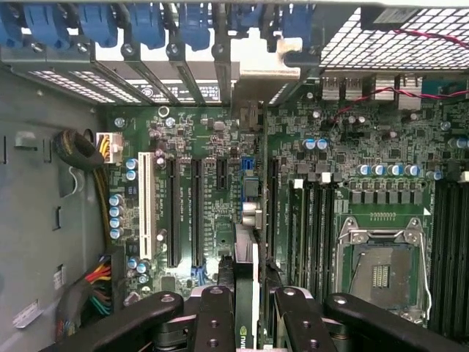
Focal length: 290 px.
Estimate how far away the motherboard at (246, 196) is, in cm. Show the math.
True span ≈ 27.6 cm
Opposite edges: (110, 186), (434, 211)
Span in the image = √((434 − 110)² + (211 − 186)²) = 325 px
Distance = focal length × true span ÷ span in the image = 290 × 27.6 ÷ 325 = 24.6 cm
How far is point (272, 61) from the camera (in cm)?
12.4
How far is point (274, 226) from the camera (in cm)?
24.1
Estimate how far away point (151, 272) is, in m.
0.245
